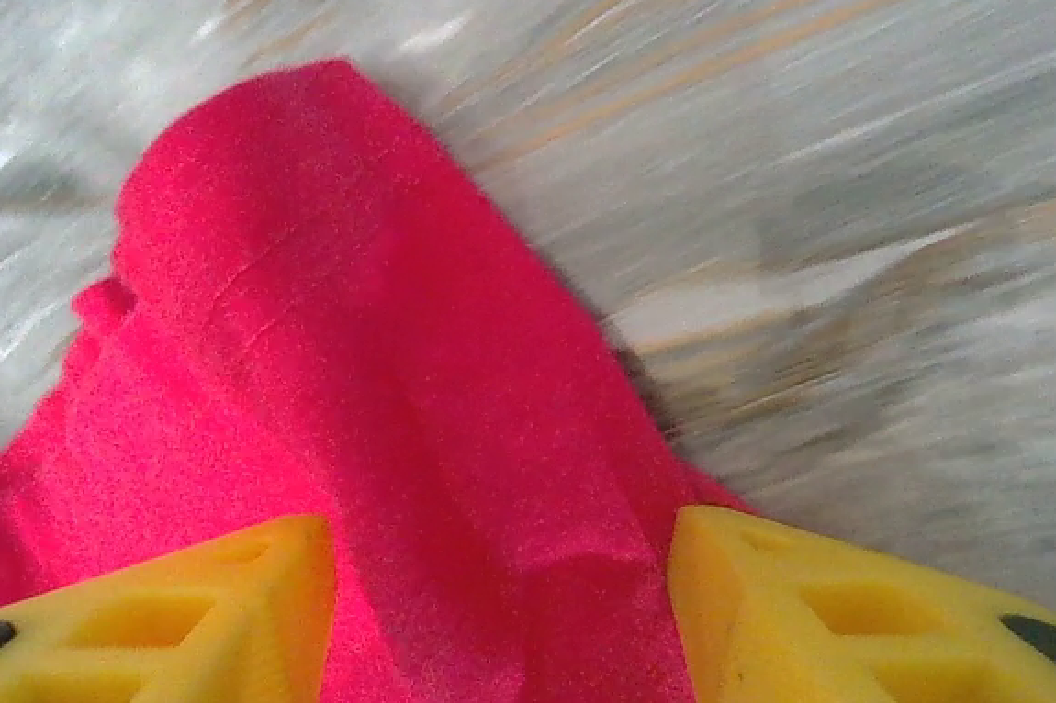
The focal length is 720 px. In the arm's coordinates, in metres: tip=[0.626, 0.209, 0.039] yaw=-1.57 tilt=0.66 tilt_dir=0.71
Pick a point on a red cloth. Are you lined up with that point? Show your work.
Red cloth: at (322, 333)
Going straight down, the gripper lands at: (531, 528)
Gap right in the picture ≈ -0.030 m
Gap up in the picture ≈ 0.028 m
Picture right, in the arm's axes = (cos(yaw), sin(yaw)) = (cos(-1.57), sin(-1.57)) = (0.001, -1.000)
Picture up, in the arm's axes = (-sin(yaw), cos(yaw)) = (1.000, 0.001)
Move = gap right × picture right + gap up × picture up = -0.030 × (0.001, -1.000) + 0.028 × (1.000, 0.001) = (0.028, 0.030) m
New position = tip + move = (0.626, 0.209) + (0.028, 0.030) = (0.654, 0.239) m
Distance to move = √(0.028² + 0.030²) = 0.041 m
Lined up (within 0.02 m)? 0.041 ≥ 0.02, so no
